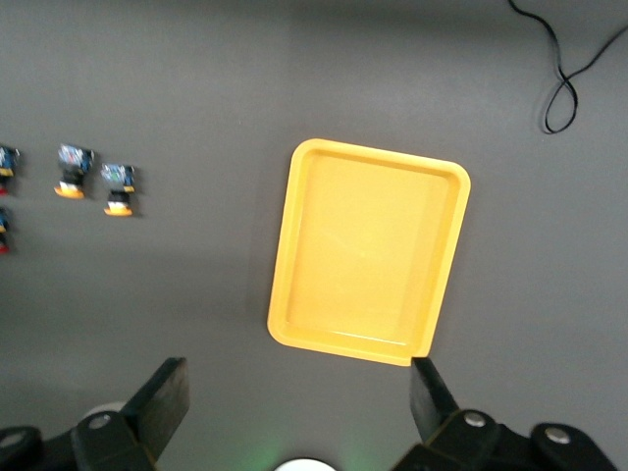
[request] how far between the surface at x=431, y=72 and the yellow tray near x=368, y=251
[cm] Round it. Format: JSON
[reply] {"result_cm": 28}
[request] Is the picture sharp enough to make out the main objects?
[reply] Yes, the main objects are clear and easy to make out.
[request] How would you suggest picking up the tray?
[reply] Grip it gently by its raised rim.
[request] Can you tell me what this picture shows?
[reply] A camera looks down on a grey surface with a yellow tray, a few small colourful objects on the left, a black cable at the top right and dark gripper parts along the bottom edge.
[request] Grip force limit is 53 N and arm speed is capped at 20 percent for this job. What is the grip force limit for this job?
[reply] 53 N
